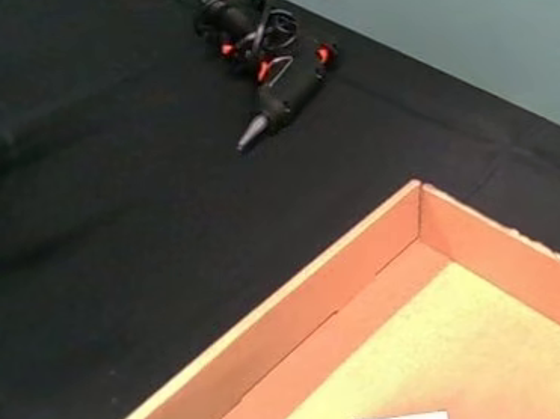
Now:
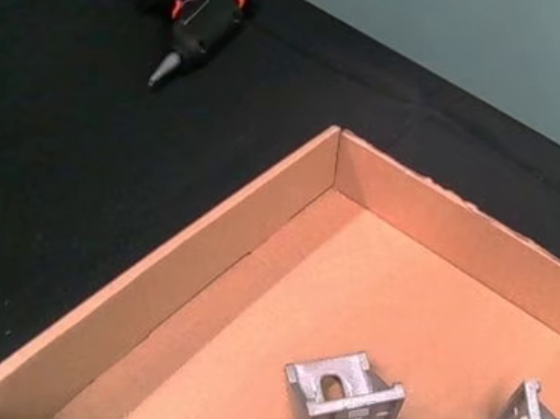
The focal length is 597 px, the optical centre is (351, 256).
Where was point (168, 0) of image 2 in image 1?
[255, 64]
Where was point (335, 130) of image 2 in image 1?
[416, 184]
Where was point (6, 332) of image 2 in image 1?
[112, 400]
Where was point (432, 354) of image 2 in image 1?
[527, 418]
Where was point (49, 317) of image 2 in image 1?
[149, 384]
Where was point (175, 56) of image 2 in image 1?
[262, 118]
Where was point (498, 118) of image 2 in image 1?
out of view
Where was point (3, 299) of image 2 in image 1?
[110, 367]
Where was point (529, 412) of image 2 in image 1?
out of view
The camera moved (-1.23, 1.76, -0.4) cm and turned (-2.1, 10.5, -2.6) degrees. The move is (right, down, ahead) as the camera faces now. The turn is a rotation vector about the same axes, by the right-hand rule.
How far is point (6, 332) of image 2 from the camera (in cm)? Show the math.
Match in image 1: (112, 400)
Lens distortion: small
With the camera's turn undone = (112, 400) rotated by (2.1, -10.5, 2.6) degrees = (-31, 375)
Shift in y = 375 − 332 = 43 px
Pixels from centre = 375 − 256 = 119 px
Depth = (focal length × move down − pixels from centre × move ahead) ÷ shift = (597 × 1.76 − 119 × (-0.4)) ÷ 43 = (1050.72 − (-47.6)) ÷ 43 = 1098.32 ÷ 43 = 25.5 cm
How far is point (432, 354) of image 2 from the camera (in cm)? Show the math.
Match in image 1: (527, 418)
Lens distortion: small
With the camera's turn undone = (527, 418) rotated by (2.1, -10.5, 2.6) degrees = (405, 395)
Shift in y = 395 − 354 = 41 px
Pixels from centre = 395 − 256 = 139 px
Depth = (focal length × move down − pixels from centre × move ahead) ÷ shift = (597 × 1.76 − 139 × (-0.4)) ÷ 41 = (1050.72 − (-55.6)) ÷ 41 = 1106.32 ÷ 41 = 27.0 cm
